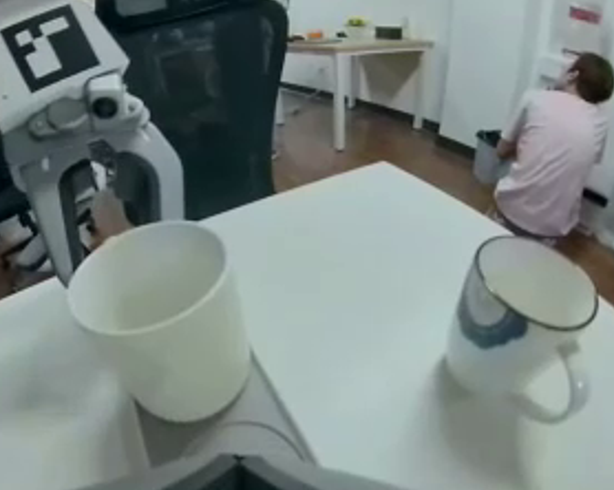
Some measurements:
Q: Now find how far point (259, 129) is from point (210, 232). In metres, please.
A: Roughly 0.654 m.
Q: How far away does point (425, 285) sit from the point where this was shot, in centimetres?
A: Roughly 31.1 cm.
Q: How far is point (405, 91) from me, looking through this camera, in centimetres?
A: Roughly 277.4 cm.
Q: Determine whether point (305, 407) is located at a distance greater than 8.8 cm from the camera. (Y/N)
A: Y.
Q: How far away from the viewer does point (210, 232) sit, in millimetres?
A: Roughly 179 mm.
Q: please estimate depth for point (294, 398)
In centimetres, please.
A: Roughly 21.6 cm.
